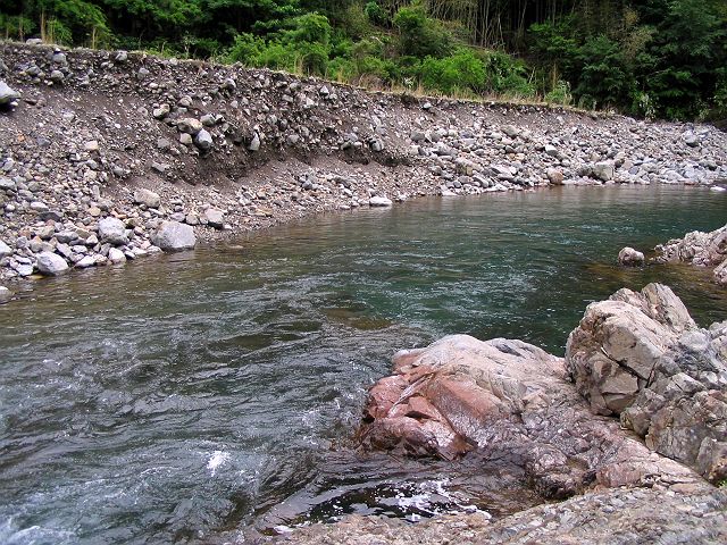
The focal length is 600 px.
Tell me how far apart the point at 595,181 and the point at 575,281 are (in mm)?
16189

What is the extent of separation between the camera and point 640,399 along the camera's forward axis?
440cm

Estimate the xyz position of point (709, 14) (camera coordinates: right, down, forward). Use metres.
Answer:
(20.57, -15.37, 35.72)

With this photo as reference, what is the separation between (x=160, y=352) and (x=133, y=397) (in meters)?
1.09

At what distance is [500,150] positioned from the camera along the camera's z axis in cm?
2395

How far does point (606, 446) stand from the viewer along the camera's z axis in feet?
13.9

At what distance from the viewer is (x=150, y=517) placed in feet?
12.1

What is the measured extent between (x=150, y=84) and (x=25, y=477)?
513 inches

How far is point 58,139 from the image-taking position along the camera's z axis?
12.5m

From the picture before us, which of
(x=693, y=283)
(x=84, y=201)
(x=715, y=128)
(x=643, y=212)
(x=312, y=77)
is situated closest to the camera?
(x=693, y=283)

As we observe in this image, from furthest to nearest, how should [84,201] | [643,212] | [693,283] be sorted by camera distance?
[643,212] > [84,201] > [693,283]

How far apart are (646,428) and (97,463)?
3895mm

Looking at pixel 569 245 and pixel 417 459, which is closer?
pixel 417 459

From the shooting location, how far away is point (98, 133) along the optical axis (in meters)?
13.5

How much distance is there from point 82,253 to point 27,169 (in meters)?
2.67

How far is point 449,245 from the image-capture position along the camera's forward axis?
1182 centimetres

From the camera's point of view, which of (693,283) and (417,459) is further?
(693,283)

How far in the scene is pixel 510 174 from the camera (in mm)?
22328

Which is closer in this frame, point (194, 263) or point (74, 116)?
point (194, 263)

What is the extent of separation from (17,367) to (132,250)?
5203 mm

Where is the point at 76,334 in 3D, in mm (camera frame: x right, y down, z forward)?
(-3263, 704, 6832)

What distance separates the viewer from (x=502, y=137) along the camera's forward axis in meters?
24.7

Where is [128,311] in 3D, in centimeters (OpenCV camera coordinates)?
(-301, 50, 771)
